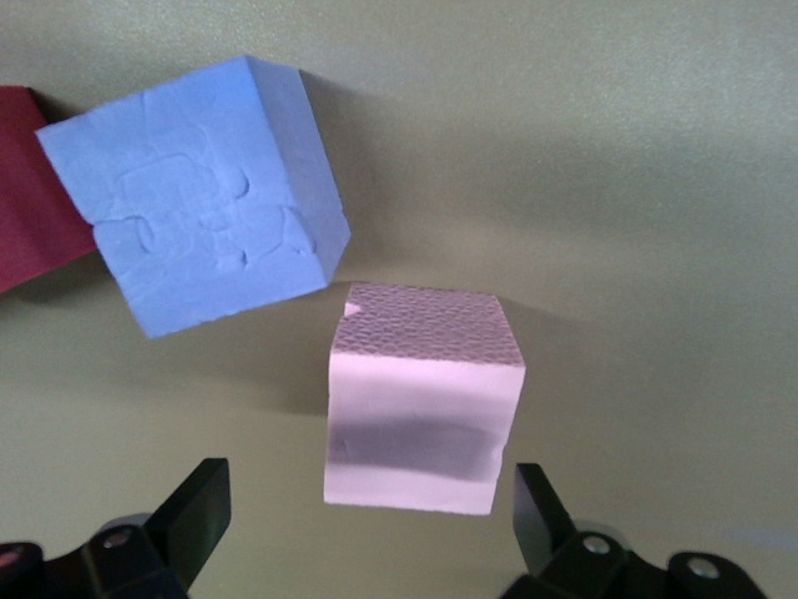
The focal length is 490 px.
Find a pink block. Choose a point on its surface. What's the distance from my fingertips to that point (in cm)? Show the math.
Where the fingertips would meet: pixel (372, 487), depth ≈ 16.4 cm
Pink block: pixel (424, 399), depth ≈ 15.1 cm
Forward = object depth - fingertip depth = 15.1 - 16.4 = -1.3 cm
Right of the fingertips ≈ 1.7 cm
Down from the fingertips ≈ -3.3 cm
Total distance = √(forward² + right² + down²) = √((-1.3)² + 1.7² + (-3.3)²) = 3.9 cm
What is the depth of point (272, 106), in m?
0.13
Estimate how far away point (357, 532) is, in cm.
25.6
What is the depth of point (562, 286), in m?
0.20
